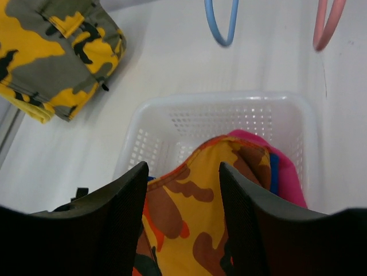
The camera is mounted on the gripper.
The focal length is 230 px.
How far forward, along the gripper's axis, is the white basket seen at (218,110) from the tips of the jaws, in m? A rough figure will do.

0.16 metres

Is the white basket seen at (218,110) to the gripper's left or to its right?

right

